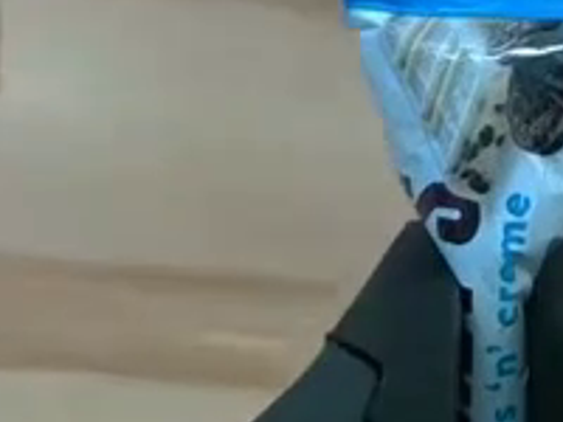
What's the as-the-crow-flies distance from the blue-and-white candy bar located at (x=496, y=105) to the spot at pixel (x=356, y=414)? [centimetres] About 3.7 cm apart.
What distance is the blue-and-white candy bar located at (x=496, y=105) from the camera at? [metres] The depth is 0.088 m.
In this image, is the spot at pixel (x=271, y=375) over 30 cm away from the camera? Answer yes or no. no
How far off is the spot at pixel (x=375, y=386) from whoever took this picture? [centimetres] I'd say 6.9 cm.
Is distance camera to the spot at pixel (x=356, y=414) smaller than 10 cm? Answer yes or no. yes
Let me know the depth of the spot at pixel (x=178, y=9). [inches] Around 7.2 in.
